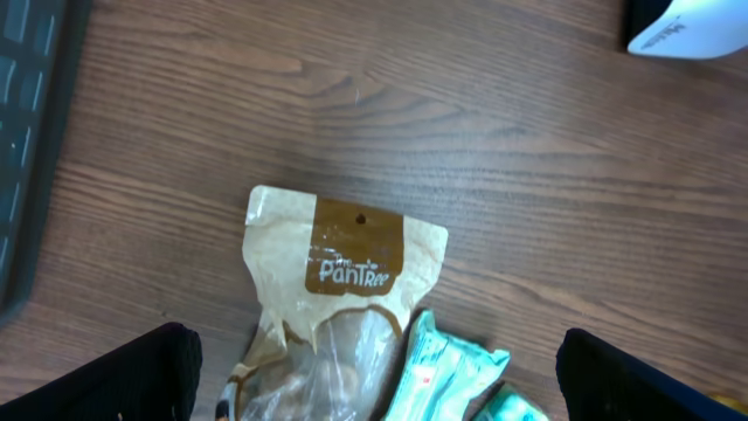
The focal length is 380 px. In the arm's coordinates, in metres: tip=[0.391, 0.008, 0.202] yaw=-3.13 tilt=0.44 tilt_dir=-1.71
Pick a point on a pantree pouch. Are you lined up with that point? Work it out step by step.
Pantree pouch: pixel (344, 259)
Where the gripper would land: (355, 257)
Error right in the picture ≈ -0.008 m
Error up in the picture ≈ -0.001 m
Picture right, in the arm's axes = (cos(yaw), sin(yaw)) = (cos(-3.13), sin(-3.13)) = (-1.000, -0.012)
Picture up, in the arm's axes = (-sin(yaw), cos(yaw)) = (0.012, -1.000)
Move = error right * picture right + error up * picture up = -0.008 * (-1.000, -0.012) + (-0.001) * (0.012, -1.000) = (0.008, 0.001) m
New position = tip + move = (0.391, 0.008) + (0.008, 0.001) = (0.399, 0.009) m
Distance to move = sqrt(0.008^2 + 0.001^2) = 0.008 m
Lined up (within 0.02 m)? 0.008 < 0.02, so yes
